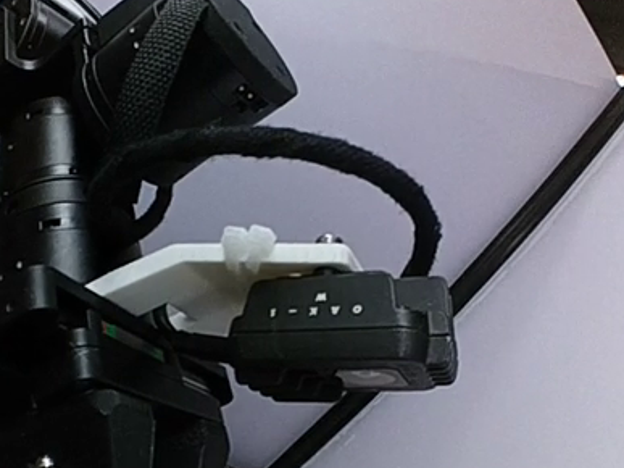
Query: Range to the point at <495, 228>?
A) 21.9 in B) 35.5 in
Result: B
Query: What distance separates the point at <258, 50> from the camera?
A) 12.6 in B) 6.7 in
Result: B
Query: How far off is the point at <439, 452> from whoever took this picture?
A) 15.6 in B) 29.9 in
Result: B
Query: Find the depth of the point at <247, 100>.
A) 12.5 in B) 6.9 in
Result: B
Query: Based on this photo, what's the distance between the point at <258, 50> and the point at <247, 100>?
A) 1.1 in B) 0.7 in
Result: B
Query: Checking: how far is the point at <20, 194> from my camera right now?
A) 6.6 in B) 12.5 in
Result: A
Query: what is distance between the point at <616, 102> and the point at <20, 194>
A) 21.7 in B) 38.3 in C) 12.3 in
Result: B
